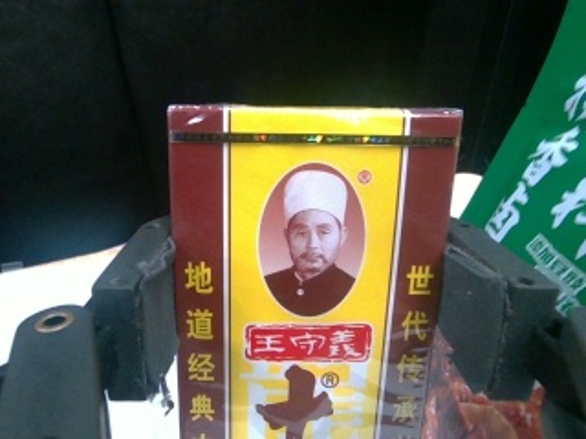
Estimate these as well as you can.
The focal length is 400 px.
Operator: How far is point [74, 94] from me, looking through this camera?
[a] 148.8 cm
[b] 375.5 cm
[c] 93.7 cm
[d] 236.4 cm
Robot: c
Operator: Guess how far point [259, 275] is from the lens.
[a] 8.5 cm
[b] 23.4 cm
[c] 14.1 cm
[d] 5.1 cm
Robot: a
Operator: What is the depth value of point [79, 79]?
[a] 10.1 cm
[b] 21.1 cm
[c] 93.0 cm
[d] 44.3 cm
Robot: c
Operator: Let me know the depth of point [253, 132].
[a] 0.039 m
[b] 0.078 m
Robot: b
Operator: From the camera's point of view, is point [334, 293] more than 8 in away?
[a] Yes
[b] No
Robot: b
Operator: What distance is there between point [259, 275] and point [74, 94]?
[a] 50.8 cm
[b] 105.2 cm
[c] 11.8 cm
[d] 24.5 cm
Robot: b
